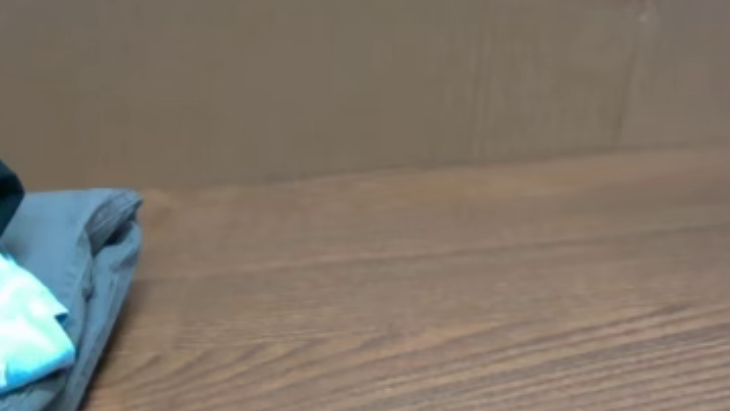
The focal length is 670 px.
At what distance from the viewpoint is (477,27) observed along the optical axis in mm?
591

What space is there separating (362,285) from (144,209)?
0.743 ft

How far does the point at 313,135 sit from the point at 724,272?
0.339 m

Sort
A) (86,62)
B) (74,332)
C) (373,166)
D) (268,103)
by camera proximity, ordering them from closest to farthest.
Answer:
(74,332) → (86,62) → (268,103) → (373,166)

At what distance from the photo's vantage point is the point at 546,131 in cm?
65.4

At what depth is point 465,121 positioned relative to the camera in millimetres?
632

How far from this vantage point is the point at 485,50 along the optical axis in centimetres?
60.3

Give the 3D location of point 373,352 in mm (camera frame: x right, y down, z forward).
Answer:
(4, 87, 387)

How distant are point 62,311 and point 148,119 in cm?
29.5

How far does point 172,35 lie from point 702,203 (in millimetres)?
454

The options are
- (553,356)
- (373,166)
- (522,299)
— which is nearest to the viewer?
(553,356)

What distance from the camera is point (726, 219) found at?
1.787 ft

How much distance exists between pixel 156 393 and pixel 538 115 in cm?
44.1

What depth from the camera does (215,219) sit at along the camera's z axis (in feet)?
1.787

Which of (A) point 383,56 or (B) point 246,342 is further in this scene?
(A) point 383,56

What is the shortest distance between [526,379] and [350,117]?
1.025ft

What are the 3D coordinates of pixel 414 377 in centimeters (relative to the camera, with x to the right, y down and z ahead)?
(2.7, 9.6, 36.9)

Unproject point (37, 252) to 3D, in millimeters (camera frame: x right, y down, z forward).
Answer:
(-178, 25, 343)

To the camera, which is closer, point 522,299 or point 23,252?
point 23,252

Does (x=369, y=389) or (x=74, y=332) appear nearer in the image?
(x=74, y=332)

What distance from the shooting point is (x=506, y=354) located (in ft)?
1.277

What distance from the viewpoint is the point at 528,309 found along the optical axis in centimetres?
42.9

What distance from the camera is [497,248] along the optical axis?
1.644ft
